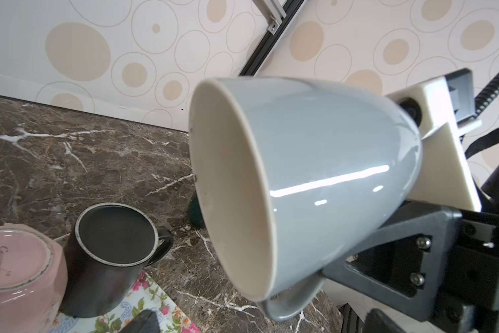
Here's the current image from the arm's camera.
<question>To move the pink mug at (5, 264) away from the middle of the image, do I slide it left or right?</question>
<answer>left</answer>
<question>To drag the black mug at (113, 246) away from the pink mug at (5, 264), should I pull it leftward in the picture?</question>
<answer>no</answer>
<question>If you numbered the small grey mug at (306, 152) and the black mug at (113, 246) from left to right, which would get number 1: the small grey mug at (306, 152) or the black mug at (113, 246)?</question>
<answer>the black mug</answer>
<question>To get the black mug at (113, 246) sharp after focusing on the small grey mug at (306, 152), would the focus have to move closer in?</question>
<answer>no</answer>
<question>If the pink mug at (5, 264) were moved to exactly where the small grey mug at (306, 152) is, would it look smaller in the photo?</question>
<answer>no</answer>
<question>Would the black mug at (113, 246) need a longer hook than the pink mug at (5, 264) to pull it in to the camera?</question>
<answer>yes</answer>
